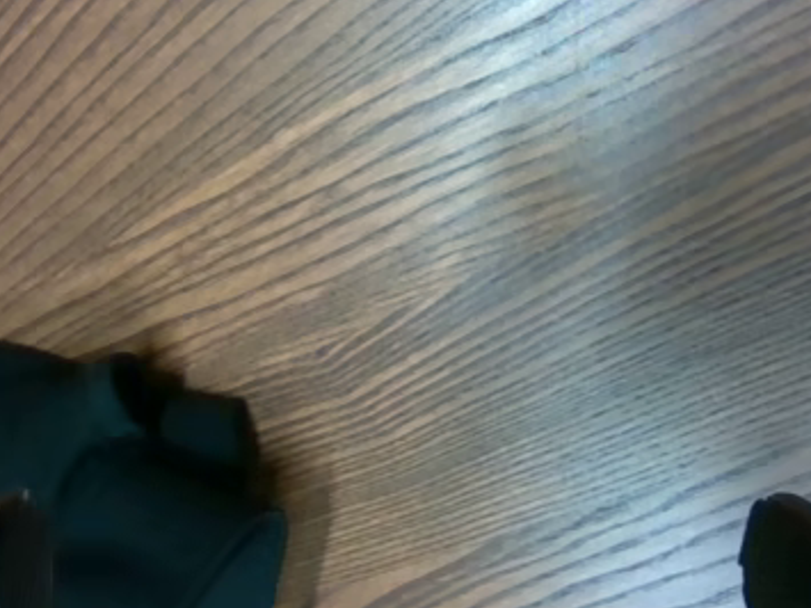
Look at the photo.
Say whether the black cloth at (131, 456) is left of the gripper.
yes
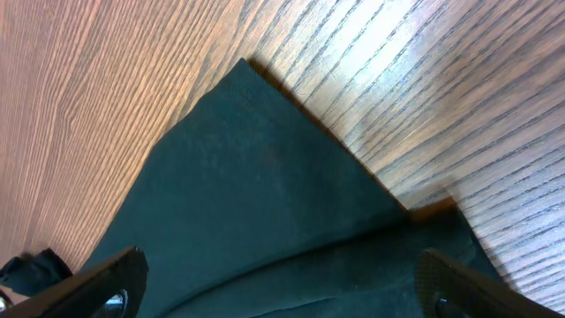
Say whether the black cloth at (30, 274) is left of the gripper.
yes
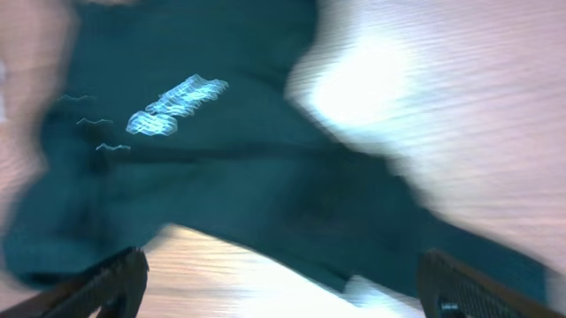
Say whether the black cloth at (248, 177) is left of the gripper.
yes
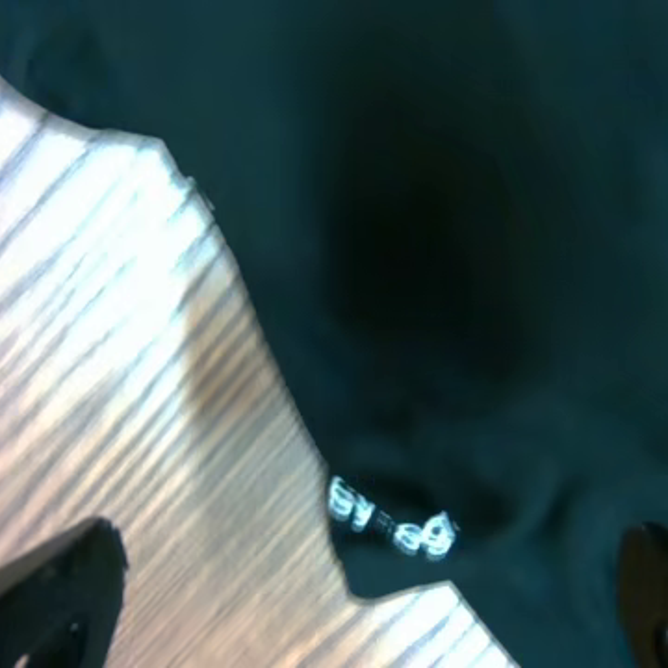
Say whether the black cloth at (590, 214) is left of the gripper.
no
